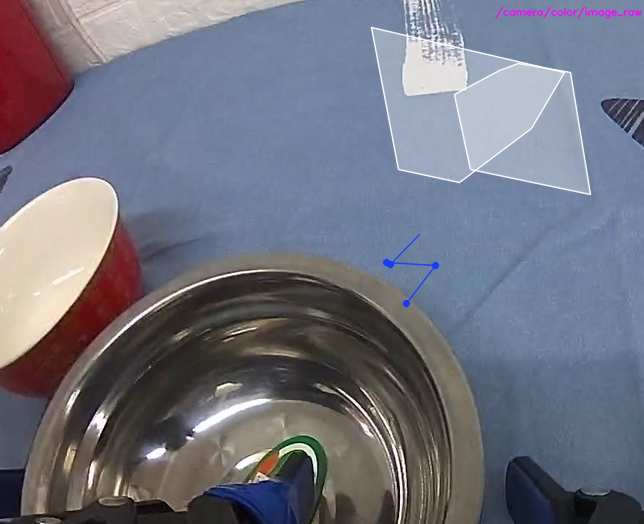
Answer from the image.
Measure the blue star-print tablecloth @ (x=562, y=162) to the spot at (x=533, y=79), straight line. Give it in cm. 7.9 cm.
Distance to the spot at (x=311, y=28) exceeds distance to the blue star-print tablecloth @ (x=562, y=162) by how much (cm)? 18.2 cm.
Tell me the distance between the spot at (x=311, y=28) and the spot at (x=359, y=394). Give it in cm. 33.8 cm.
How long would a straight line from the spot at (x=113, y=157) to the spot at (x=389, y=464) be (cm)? 31.0 cm.
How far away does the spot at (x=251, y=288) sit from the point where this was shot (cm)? 18.1 cm.
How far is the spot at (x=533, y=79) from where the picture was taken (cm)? 28.8 cm.
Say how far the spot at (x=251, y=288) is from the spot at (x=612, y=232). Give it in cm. 14.4 cm.
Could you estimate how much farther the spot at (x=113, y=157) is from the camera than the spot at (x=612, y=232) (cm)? 17.6 cm.
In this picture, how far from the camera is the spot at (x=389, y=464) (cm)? 16.4 cm.
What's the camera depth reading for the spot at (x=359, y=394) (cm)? 17.5 cm.
